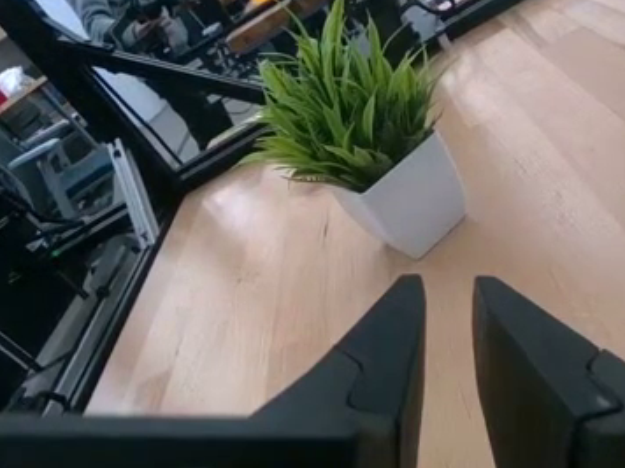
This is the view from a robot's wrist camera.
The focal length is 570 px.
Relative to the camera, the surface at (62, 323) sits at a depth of 66 cm.
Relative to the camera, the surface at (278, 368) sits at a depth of 38 cm.
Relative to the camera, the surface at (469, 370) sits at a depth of 28 cm.
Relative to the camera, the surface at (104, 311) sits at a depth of 63 cm.
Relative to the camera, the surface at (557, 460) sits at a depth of 6 cm.
